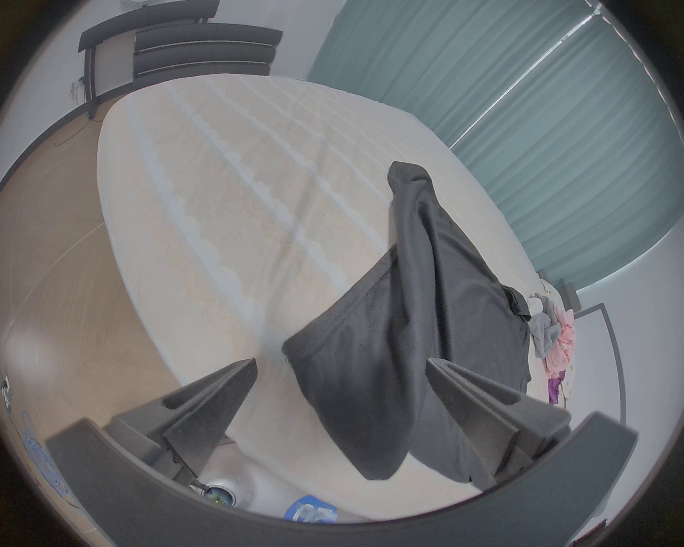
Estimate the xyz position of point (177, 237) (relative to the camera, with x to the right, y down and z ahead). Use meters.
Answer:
(-0.128, -0.028, 0.113)

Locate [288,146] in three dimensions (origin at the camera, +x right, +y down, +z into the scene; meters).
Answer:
(-0.069, -0.166, 0.208)

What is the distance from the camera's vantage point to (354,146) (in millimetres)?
288

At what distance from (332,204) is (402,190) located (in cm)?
12.1

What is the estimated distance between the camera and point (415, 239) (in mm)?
211

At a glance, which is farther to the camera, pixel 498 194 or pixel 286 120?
pixel 498 194

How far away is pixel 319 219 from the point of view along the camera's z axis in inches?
7.06

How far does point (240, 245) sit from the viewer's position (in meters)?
0.134

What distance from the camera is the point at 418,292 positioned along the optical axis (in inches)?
6.06

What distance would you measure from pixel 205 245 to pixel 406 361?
17.8 centimetres

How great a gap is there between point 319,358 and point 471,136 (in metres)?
1.690

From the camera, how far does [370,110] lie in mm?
496

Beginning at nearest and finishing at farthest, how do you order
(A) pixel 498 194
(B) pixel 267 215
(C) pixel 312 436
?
(C) pixel 312 436
(B) pixel 267 215
(A) pixel 498 194

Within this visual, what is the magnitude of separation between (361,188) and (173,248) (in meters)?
0.223

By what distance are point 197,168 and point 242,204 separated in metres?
0.068

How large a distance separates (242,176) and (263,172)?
23mm

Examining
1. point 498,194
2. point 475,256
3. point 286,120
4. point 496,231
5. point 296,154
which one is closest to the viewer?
point 296,154

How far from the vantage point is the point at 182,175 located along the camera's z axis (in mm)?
129

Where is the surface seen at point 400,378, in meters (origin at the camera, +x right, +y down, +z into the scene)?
(0.045, 0.079, 0.125)

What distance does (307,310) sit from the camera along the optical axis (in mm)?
139

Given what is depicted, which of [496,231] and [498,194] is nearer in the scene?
[496,231]

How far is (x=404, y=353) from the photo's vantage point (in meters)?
0.132
